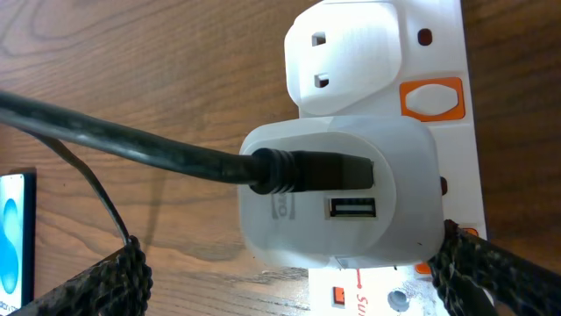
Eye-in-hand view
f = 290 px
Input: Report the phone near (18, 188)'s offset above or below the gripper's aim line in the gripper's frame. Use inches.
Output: down: 3.4 inches
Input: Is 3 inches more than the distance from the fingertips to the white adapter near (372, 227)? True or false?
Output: true
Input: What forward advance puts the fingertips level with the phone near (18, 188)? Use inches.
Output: 7.4 inches
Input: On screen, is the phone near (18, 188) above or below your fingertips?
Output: above
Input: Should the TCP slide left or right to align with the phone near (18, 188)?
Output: left
